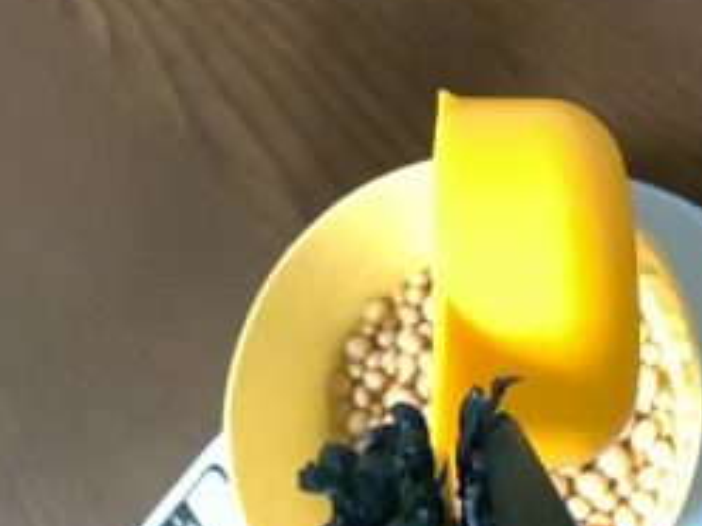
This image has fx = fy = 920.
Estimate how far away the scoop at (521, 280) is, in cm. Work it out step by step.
Real size ≈ 3.0 cm
Opposite edges: (435, 280), (634, 282)
Size in the image = √((634 - 435)² + (282 - 280)²) = 199 px
Distance = focal length × real size / size in the image = 920 × 3.0 / 199 = 13.9 cm
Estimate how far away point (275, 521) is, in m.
0.224
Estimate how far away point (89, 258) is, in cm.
38.8
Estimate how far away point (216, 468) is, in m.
0.298
